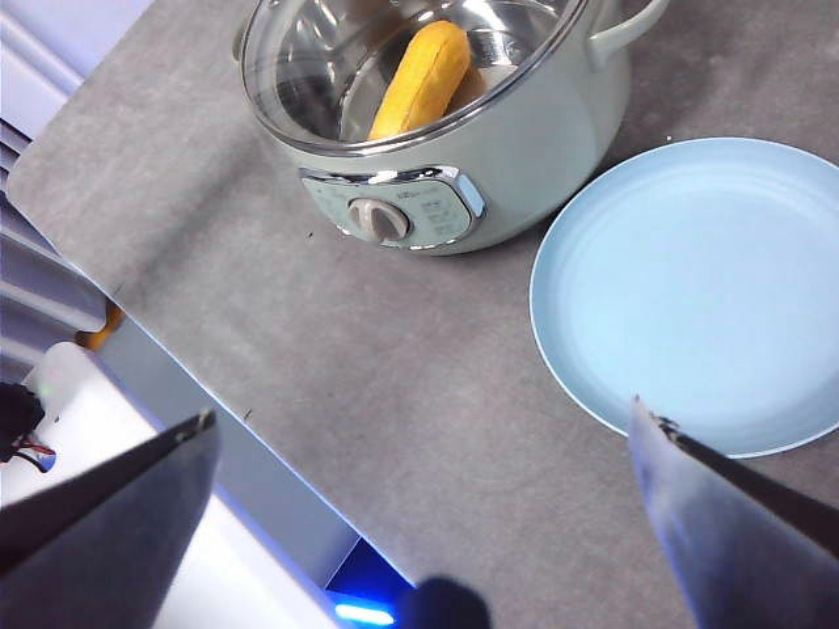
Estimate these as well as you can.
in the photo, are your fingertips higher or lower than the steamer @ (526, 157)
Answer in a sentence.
The fingertips are lower in the photo.

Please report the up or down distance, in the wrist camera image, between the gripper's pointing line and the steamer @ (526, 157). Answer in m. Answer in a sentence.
In the gripper frame, the vertical correction needed to align with the steamer is 0.032 metres up.

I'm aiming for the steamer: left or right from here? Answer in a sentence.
The side of the gripper that the steamer is on is the right.

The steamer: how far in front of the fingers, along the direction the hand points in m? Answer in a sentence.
Looking down the gripper's axis, the fingertips are behind the steamer by 0.242 metres.

